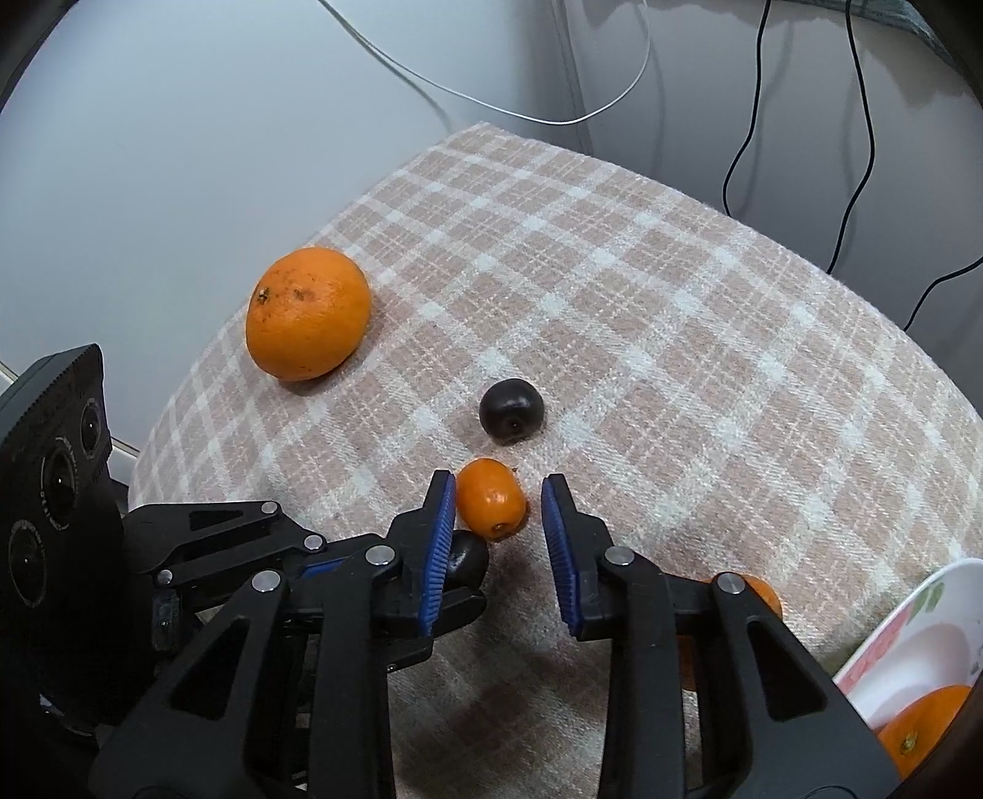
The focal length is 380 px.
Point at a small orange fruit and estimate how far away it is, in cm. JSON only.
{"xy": [489, 495], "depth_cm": 12.0}
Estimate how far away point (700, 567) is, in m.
0.105
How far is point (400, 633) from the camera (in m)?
0.064
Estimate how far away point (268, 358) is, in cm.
16.0
